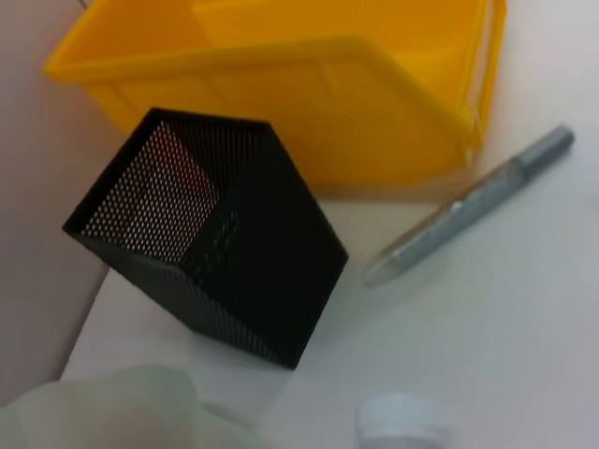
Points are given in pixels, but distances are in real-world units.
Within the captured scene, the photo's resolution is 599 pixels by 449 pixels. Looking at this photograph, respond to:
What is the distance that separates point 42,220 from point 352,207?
0.182m

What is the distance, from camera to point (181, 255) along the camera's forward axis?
1.000ft

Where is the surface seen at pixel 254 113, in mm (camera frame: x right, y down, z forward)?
(-21, -60, 300)

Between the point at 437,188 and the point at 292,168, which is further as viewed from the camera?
the point at 437,188

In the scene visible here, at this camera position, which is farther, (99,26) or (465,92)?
(99,26)

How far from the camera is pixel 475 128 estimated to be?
27.4 cm

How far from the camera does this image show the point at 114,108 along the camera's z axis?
0.330m

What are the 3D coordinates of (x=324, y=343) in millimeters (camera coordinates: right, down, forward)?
(16, 59, 290)

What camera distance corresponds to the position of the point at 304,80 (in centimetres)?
26.6

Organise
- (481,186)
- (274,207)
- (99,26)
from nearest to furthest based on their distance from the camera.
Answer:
(274,207) → (481,186) → (99,26)

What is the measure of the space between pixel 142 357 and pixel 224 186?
113 millimetres

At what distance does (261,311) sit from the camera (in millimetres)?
255

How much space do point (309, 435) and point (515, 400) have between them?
92 mm

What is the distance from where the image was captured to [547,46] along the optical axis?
349mm

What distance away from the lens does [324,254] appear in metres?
0.290

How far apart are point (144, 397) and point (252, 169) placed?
0.369 feet

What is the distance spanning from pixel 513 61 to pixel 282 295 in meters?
0.212

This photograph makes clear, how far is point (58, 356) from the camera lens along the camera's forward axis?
34.8 cm

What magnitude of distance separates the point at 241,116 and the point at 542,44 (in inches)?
7.56

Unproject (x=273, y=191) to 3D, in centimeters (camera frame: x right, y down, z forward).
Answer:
(-0.8, -1.5, 24.3)

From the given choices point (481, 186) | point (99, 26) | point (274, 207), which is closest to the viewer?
point (274, 207)

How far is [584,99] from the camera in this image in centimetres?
31.6

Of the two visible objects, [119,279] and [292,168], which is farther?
[119,279]
